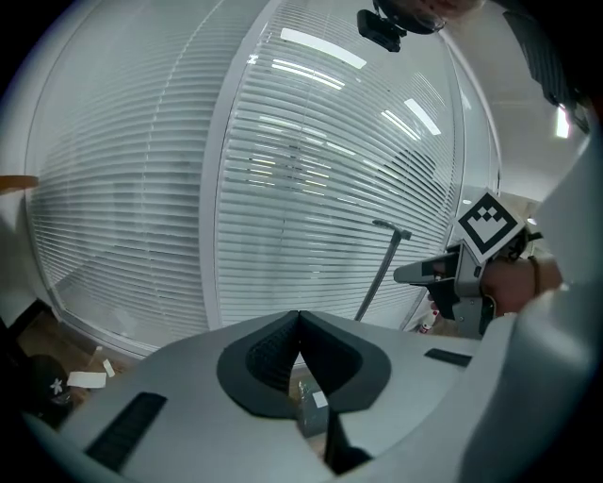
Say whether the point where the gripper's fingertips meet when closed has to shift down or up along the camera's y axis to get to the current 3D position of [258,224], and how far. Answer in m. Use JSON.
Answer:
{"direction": "up", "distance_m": 0.091}

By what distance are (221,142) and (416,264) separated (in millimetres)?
402

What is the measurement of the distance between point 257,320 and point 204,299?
330mm

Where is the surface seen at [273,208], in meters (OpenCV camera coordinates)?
(-0.060, -0.073, 0.303)

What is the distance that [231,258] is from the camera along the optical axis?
30.8 centimetres

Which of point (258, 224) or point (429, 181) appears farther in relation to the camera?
point (429, 181)

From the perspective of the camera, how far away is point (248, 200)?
28.2 centimetres

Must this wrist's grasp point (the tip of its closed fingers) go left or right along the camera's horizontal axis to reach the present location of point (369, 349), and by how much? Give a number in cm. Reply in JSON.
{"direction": "right", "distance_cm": 2.3}

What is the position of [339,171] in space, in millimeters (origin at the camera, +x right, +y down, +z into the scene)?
(93, -170, 317)

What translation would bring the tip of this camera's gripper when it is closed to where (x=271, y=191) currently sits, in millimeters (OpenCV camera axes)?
(-71, -159, 181)

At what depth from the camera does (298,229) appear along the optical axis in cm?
33.4

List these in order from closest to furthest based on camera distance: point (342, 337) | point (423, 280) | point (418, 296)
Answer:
point (342, 337) < point (423, 280) < point (418, 296)

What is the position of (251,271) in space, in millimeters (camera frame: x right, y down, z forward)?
(-122, 73, 332)

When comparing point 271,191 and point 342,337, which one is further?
point 271,191

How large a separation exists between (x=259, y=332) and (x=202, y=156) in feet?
1.06

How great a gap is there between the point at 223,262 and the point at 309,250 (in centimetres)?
21.0

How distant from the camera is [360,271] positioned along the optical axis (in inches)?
17.31

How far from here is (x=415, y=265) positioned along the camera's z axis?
173 mm

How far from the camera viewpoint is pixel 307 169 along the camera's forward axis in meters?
0.30

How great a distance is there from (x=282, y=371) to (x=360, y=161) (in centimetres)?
41.8

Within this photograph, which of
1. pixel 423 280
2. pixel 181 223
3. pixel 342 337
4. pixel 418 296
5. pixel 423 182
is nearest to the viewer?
pixel 342 337

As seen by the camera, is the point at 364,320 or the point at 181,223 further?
the point at 364,320

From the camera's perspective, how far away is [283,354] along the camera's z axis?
77 mm

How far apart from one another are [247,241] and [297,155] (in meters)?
0.22

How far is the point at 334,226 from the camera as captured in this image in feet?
1.18

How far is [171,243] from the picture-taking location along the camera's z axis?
0.26m

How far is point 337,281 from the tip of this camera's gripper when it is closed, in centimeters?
33.8
